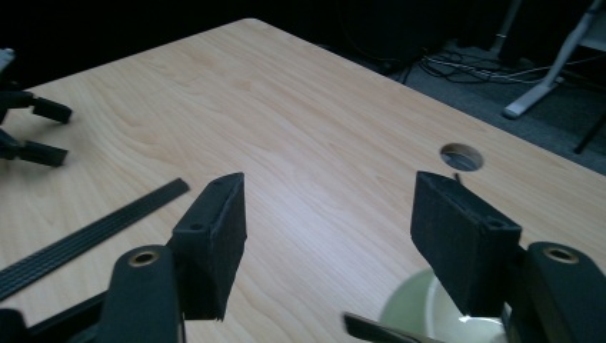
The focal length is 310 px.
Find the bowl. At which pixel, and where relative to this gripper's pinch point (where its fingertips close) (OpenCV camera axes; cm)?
[429, 315], offset (6.4, 7.7, 6.6)

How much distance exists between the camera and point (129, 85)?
0.499 metres

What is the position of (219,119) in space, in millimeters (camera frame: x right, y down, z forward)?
(-115, -72, 430)

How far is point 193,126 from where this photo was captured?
1.379 ft

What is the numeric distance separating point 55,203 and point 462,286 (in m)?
0.396

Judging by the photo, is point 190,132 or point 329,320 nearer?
point 329,320

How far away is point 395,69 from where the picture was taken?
1.777 meters

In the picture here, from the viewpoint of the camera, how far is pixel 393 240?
0.292 m

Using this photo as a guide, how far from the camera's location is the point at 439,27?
185.8cm

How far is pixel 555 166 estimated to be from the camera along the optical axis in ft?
1.169

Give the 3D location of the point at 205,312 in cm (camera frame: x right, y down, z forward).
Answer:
(-2.2, 3.2, 7.0)

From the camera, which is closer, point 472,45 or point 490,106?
point 490,106

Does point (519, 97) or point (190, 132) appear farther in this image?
point (519, 97)

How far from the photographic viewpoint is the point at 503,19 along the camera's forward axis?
74.01 inches

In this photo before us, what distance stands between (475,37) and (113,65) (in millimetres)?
2136

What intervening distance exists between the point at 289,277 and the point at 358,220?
89 millimetres

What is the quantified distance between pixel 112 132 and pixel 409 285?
40.8 cm

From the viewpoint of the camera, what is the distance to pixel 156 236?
30.0 centimetres
